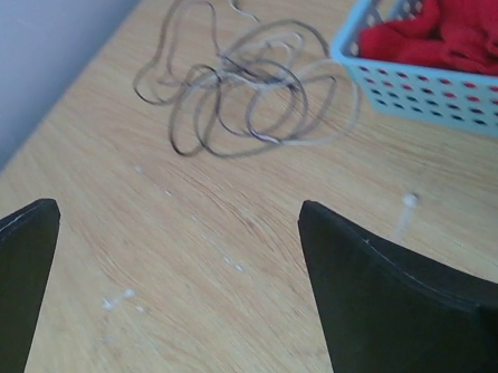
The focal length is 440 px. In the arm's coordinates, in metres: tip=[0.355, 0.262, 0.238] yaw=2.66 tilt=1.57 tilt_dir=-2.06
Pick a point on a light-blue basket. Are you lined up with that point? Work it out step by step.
Light-blue basket: pixel (477, 104)
Where the gripper would land if lowered vertically: (378, 361)
Gap right in the image ≈ 0.118 m
Gap up in the image ≈ 0.131 m
Image right, in the arm's axes = (cos(yaw), sin(yaw)) = (cos(2.66), sin(2.66)) = (-0.886, 0.463)
Image up, in the arm's axes = (-sin(yaw), cos(yaw)) = (-0.463, -0.886)
Move = gap right × image right + gap up × image up = 0.118 × (-0.886, 0.463) + 0.131 × (-0.463, -0.886) = (-0.165, -0.061) m
Goal = tip + move = (0.355, 0.262) + (-0.165, -0.061) = (0.190, 0.201) m
Length of the move = √((-0.165)² + (-0.061)²) = 0.176 m
Lined up (within 0.02 m)? 0.176 ≥ 0.02, so no
